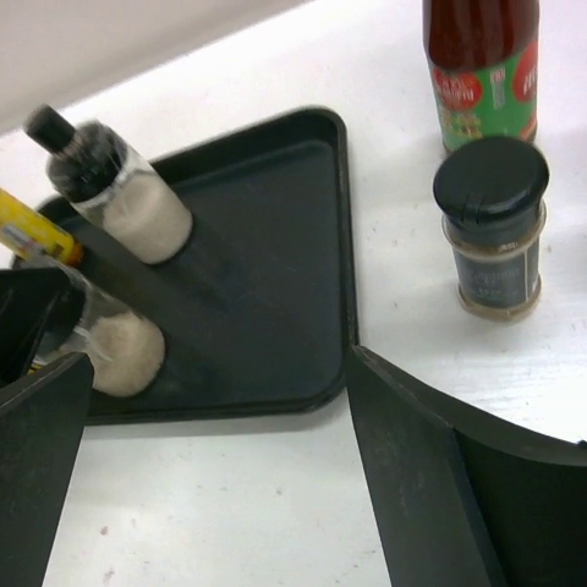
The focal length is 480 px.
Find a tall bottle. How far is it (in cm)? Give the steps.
Location: (482, 73)
Edges: (431, 76), (537, 76)
Size in pixels = 537 - 431 = 106 px
Actual size ≈ 5.4 cm
Distance from the camera = focal length * actual size / size in pixels = 480 * 5.4 / 106 = 24.5 cm
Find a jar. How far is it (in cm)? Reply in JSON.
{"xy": [492, 232], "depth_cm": 19.1}
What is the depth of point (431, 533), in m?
0.09
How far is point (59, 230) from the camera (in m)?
0.45
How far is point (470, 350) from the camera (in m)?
0.26
